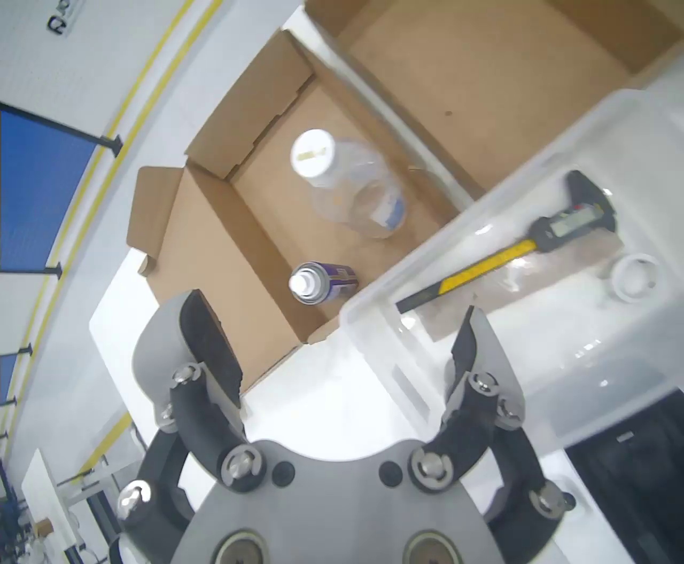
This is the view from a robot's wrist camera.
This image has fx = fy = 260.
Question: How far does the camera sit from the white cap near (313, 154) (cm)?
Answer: 15.5 cm.

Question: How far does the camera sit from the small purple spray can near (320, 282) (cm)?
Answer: 26.0 cm.

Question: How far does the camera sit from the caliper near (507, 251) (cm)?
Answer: 26.4 cm.

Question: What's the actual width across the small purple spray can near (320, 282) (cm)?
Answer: 4.2 cm.

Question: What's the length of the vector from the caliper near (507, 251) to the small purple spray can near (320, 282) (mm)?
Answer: 199 mm.

